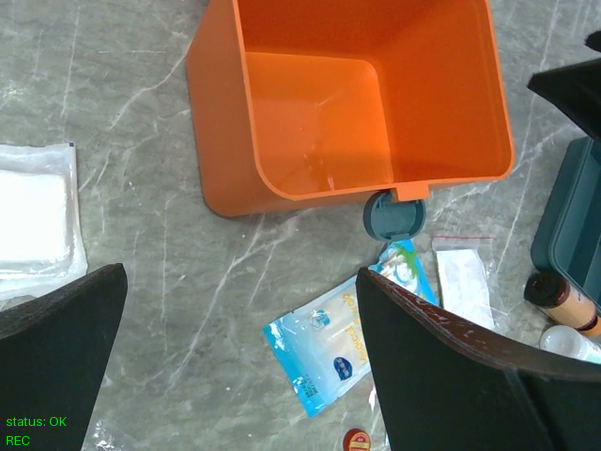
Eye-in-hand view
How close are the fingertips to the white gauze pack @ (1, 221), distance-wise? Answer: Approx. 19.8 cm.
